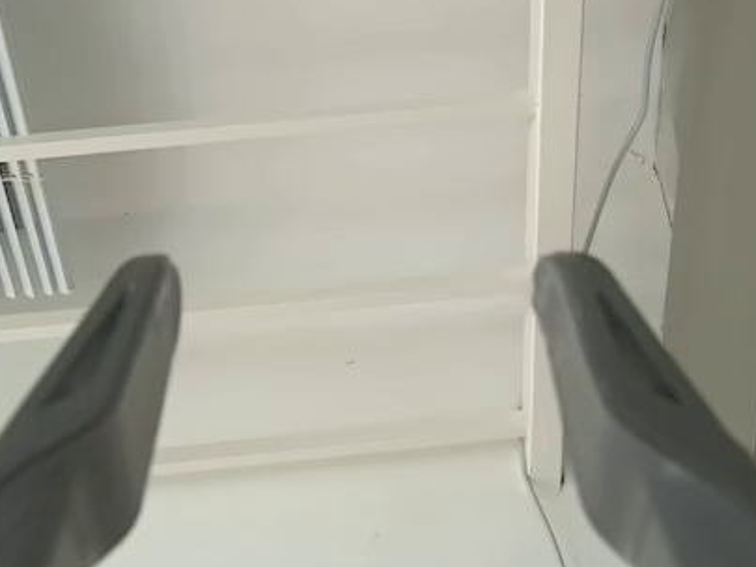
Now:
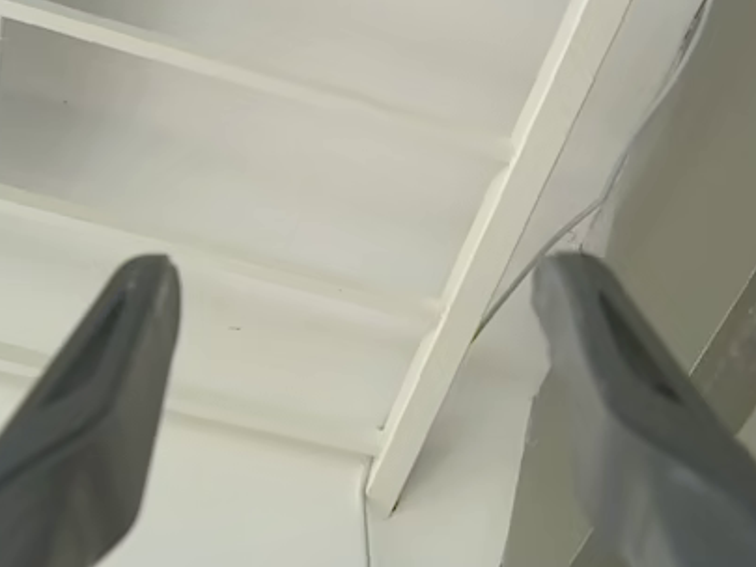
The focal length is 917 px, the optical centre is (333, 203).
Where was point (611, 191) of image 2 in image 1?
[653, 101]
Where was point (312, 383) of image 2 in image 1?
[443, 388]
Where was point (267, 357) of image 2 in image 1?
[392, 379]
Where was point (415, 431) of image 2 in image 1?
[555, 400]
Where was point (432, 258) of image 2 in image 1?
[515, 230]
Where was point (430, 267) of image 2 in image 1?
[517, 239]
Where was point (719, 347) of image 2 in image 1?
out of view
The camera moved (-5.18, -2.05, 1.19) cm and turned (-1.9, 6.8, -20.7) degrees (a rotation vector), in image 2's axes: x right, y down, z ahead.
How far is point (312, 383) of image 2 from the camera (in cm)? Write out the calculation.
Match in image 1: (443, 388)
Lens distortion: small
Corrected for the turn = (443, 388) rotated by (1.9, -6.8, 20.7) degrees = (269, 364)
Disparity in x = 269 − 312 = -43 px
Pixels from centre = 269 − 333 = -64 px
Depth = (focal length × move right − pixels from centre × move ahead) / disparity = (917 × (-5.18) − (-64) × 1.19) / (-43) = (-4750.06 − (-76.16)) / (-43) = -4673.9 / (-43) = 108.7 cm
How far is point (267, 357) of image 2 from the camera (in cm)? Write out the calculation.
Match in image 1: (392, 379)
Lens distortion: small
Corrected for the turn = (392, 379) rotated by (1.9, -6.8, 20.7) degrees = (225, 339)
Disparity in x = 225 − 267 = -42 px
Pixels from centre = 225 − 333 = -108 px
Depth = (focal length × move right − pixels from centre × move ahead) / disparity = (917 × (-5.18) − (-108) × 1.19) / (-42) = (-4750.06 − (-128.52)) / (-42) = -4621.54 / (-42) = 110.0 cm
